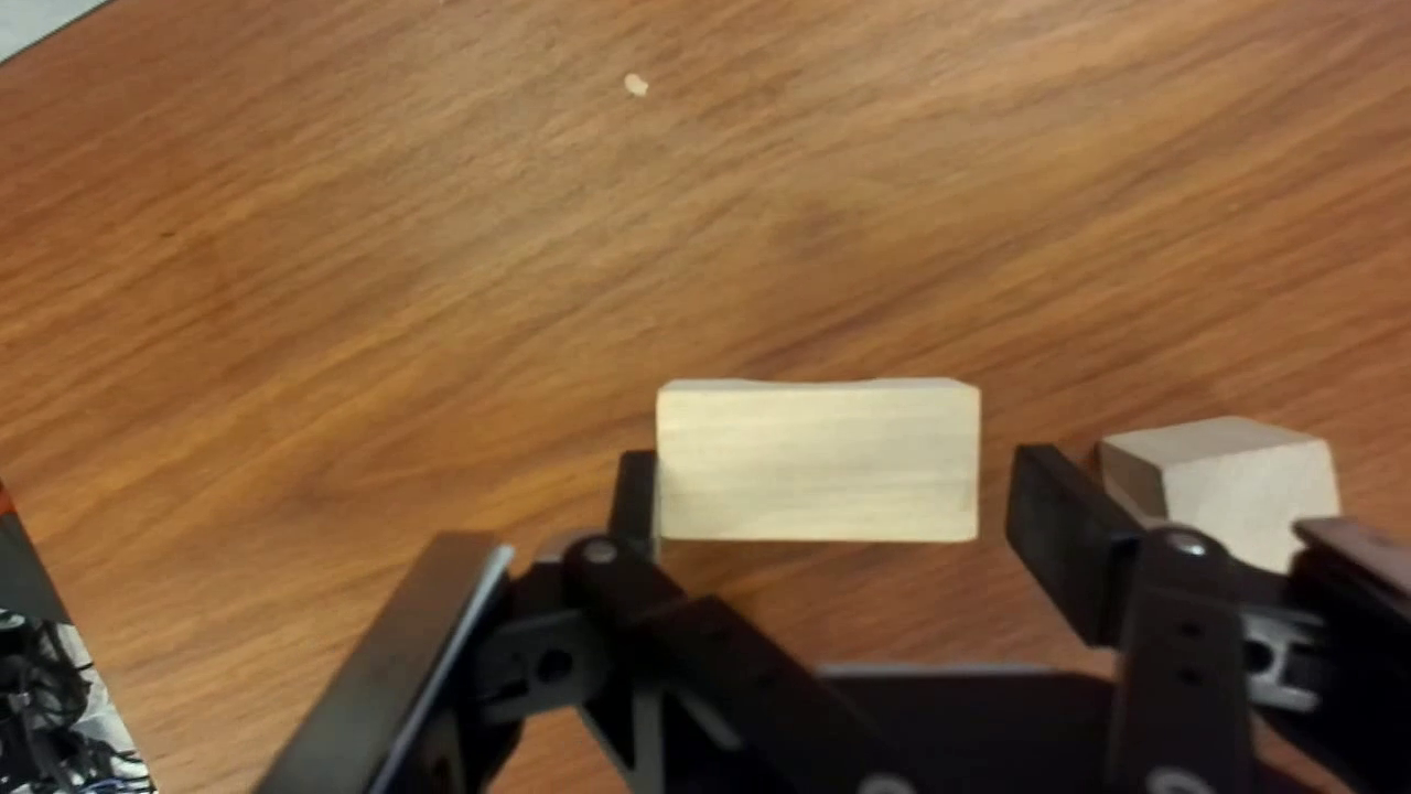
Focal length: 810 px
Hey, how wide's the block at <796, 461>?
~2.9 centimeters
Length of the block at <796, 461> (longest side)?
~5.8 centimeters
Depth reading at the block at <796, 461>?
~14.7 centimeters
